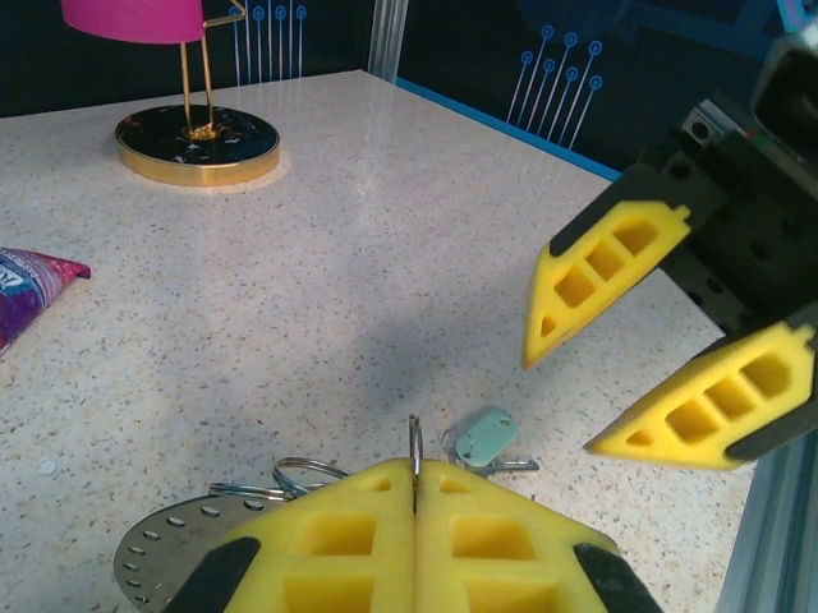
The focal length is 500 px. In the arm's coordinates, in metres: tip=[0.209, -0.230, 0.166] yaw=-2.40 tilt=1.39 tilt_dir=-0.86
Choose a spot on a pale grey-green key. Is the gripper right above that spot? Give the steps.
Pale grey-green key: pixel (487, 438)
Spot straight below the gripper: below the image
Offset right in the image ≈ 0.068 m
Offset up in the image ≈ 0.132 m
Image right, in the arm's axes = (cos(yaw), sin(yaw)) = (cos(-2.40), sin(-2.40)) = (-0.737, -0.675)
Image up, in the arm's axes = (-sin(yaw), cos(yaw)) = (0.675, -0.737)
Move = offset right × image right + offset up × image up = 0.068 × (-0.737, -0.675) + 0.132 × (0.675, -0.737) = (0.039, -0.143) m
Target = tip + move = (0.209, -0.230) + (0.039, -0.143) = (0.248, -0.373) m
Length of the move = √(0.039² + (-0.143)²) = 0.148 m
Lined up (within 0.02 m)? 0.148 ≥ 0.02, so no
